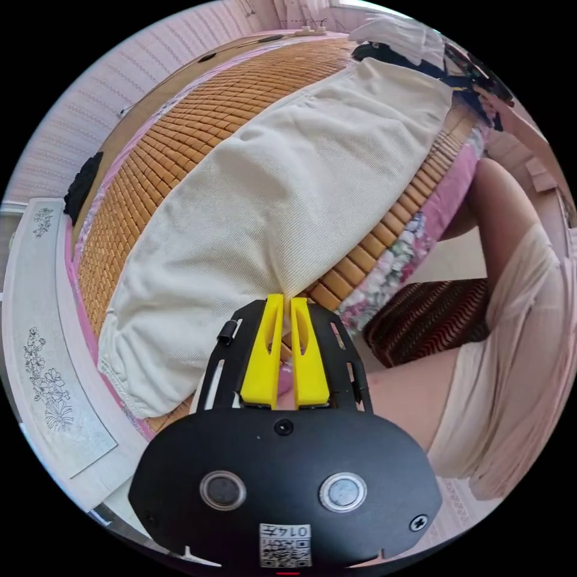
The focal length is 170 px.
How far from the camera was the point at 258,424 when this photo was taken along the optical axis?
0.04 metres

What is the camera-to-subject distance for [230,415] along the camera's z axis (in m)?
0.05

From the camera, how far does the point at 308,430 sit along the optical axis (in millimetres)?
44

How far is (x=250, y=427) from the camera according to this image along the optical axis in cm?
4.4

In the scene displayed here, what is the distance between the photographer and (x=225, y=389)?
0.06 meters

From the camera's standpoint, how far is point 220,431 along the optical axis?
4.2cm
